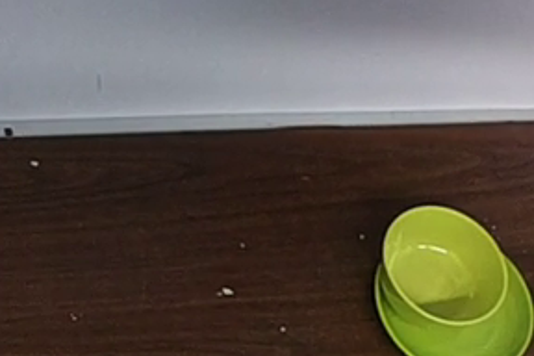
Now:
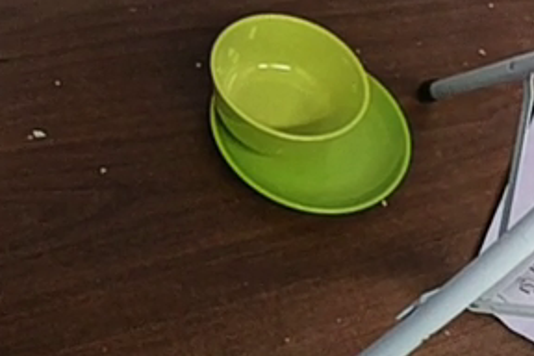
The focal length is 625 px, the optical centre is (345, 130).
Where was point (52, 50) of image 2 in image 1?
[236, 213]
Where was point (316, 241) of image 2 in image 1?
out of view
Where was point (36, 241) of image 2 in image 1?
out of view
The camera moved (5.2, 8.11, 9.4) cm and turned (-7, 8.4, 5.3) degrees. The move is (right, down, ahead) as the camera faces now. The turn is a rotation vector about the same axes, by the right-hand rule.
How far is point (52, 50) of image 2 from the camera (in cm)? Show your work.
Same point in image 1: (236, 213)
Lens distortion: too large to triangulate
Estimated depth ≈ 44.3 cm
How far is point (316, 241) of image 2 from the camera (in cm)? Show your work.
Same point in image 1: out of view, so can't triangulate
Estimated depth ≈ 41.6 cm
